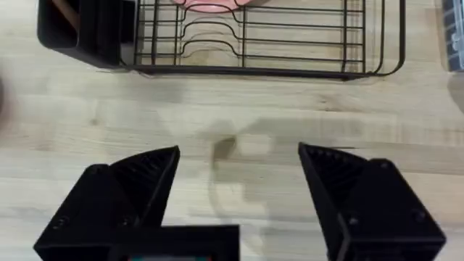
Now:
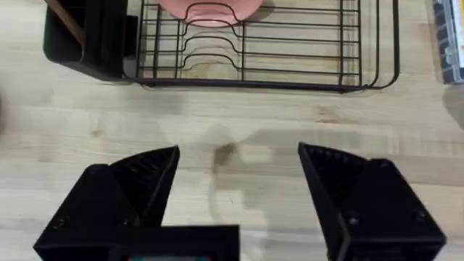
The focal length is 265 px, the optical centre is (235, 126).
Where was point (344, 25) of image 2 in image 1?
[348, 10]
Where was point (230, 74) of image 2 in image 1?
[231, 61]
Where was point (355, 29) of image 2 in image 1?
[359, 14]
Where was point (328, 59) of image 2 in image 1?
[330, 45]
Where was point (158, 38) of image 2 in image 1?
[156, 23]
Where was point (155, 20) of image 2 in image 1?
[153, 5]
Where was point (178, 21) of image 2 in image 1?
[177, 6]
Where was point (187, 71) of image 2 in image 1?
[186, 58]
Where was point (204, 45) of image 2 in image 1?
[204, 31]
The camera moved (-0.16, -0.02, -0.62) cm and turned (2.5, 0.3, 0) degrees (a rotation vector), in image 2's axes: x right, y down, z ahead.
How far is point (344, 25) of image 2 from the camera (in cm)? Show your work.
In image 1: (348, 10)
Lens distortion: small
Without the rotation = (348, 10) rotated by (-2.5, -0.3, 0) degrees = (344, 24)
Parallax in y = 24 − 25 = -1 px, too small to triangulate
Depth by eye ≈ 45.9 cm
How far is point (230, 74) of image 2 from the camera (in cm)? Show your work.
In image 1: (231, 61)
Lens distortion: small
Without the rotation = (231, 61) rotated by (-2.5, -0.3, 0) degrees = (230, 73)
Parallax in y = 73 − 74 = -1 px, too small to triangulate
Depth by eye ≈ 45.3 cm
